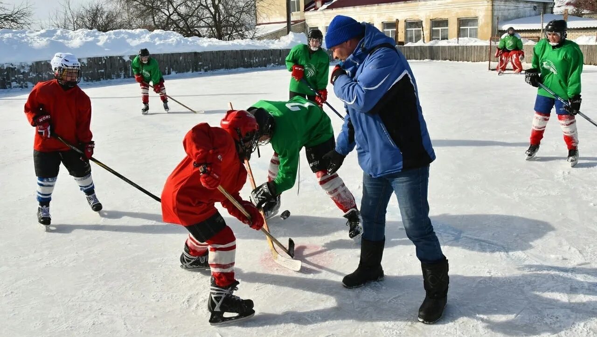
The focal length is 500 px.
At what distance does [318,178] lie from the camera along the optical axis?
3574 mm

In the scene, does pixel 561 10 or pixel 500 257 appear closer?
pixel 500 257

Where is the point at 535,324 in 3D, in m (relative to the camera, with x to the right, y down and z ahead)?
(1.12, 0.74, 2.40)

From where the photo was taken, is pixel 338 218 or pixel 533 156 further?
pixel 533 156

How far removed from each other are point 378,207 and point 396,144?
1.50 ft

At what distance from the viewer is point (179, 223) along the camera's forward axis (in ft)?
8.29

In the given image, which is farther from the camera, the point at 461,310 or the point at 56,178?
the point at 56,178

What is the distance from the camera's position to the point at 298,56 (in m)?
5.61

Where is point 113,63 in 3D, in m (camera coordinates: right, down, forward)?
(-5.70, -3.23, 15.55)

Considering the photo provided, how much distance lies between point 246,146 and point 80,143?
2009 millimetres

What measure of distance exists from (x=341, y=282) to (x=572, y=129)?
336cm

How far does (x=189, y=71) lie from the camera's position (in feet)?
58.0

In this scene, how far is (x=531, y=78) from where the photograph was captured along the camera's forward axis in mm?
4934

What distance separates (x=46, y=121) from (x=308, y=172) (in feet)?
7.96

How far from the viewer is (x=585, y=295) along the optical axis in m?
2.61

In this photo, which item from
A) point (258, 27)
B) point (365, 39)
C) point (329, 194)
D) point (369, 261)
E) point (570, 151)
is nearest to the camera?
point (365, 39)

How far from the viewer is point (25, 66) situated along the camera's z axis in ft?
45.4

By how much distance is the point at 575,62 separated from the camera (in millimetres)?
4695

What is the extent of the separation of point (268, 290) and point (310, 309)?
320 millimetres

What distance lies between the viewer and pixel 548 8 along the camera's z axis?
29.5 meters

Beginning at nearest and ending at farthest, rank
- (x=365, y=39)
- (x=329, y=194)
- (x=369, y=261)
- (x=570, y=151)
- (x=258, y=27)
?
(x=365, y=39) → (x=369, y=261) → (x=329, y=194) → (x=570, y=151) → (x=258, y=27)

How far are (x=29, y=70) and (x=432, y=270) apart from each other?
1435cm

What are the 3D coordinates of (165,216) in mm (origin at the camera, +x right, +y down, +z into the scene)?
(-668, 241, 2543)
